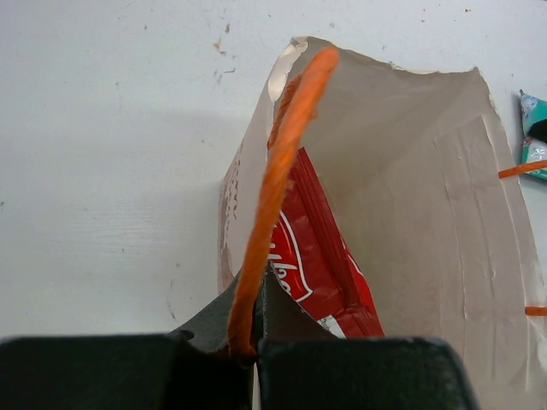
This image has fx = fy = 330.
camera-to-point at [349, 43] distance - 50.8 centimetres.
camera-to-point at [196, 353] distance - 4.2 centimetres.
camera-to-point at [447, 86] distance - 19.8 centimetres.
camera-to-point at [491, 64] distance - 57.6 centimetres.
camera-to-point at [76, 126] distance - 38.4 centimetres.
